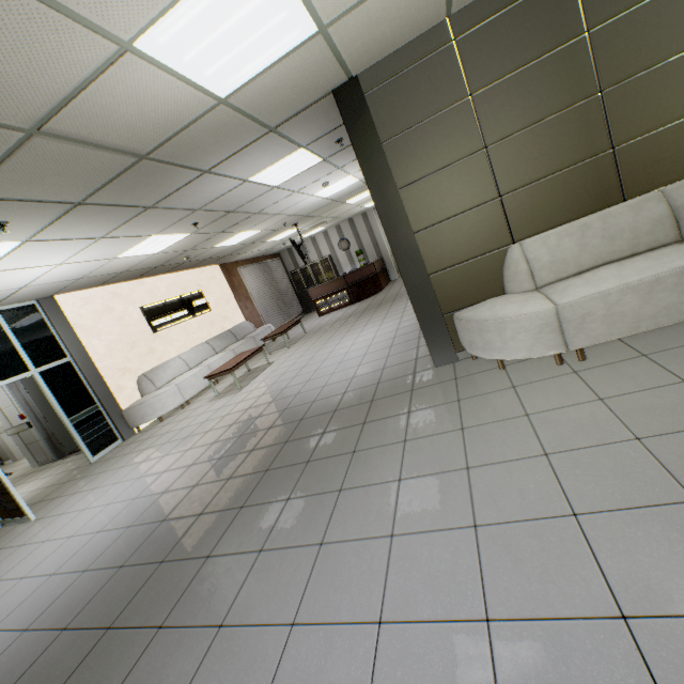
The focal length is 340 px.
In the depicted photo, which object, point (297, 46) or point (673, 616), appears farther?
point (297, 46)

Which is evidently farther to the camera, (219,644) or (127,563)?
(127,563)

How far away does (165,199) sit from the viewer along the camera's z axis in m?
4.53

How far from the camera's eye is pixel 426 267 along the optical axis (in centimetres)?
394

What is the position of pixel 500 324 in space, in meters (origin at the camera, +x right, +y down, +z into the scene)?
(1.50, -0.17, 3.24)

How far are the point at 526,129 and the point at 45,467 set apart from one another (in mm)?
11179

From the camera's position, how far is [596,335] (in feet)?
9.63

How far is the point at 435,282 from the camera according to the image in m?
3.97

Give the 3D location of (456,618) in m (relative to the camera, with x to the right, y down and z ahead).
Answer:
(0.51, 1.24, 1.53)

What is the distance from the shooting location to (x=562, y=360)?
314 cm

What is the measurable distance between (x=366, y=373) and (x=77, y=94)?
4.13m

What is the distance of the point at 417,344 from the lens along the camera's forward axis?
5430 millimetres

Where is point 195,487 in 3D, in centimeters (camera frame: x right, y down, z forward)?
(-165, 164, 383)

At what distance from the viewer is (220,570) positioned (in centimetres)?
243

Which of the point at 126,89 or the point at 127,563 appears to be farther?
the point at 127,563

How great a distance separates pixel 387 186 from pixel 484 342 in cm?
197

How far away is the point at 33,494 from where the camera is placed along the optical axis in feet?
20.6

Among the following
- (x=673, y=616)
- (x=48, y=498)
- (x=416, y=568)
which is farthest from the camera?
(x=48, y=498)

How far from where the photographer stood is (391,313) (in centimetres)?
860

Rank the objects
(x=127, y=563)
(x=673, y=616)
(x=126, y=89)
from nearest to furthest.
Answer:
(x=673, y=616)
(x=126, y=89)
(x=127, y=563)

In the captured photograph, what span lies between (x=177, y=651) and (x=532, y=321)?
3468mm

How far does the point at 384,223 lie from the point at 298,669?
12.2ft

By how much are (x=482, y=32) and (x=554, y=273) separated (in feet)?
7.66
